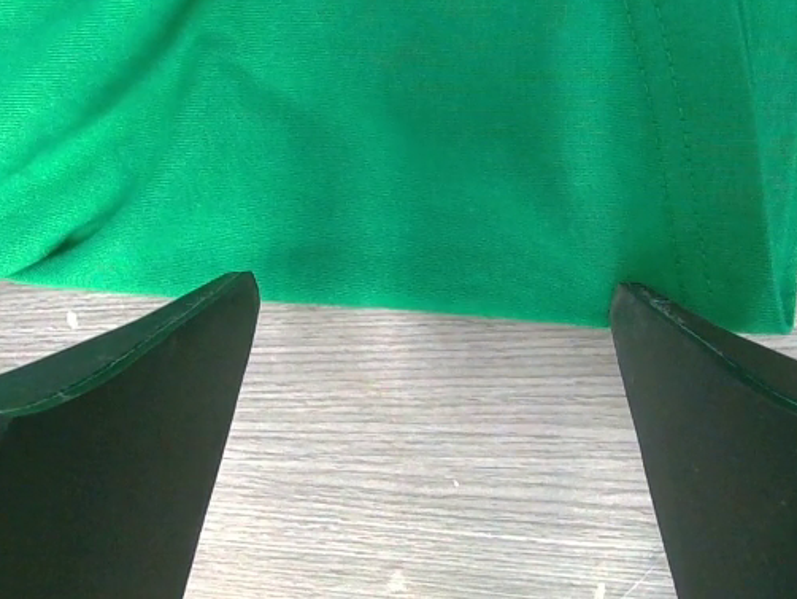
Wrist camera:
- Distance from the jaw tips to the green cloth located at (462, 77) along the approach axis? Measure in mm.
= 36
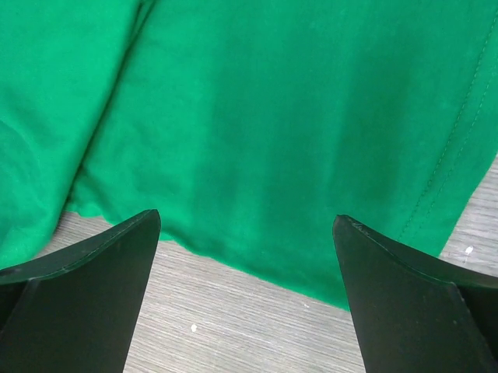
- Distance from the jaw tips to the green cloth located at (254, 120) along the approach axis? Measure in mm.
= 53
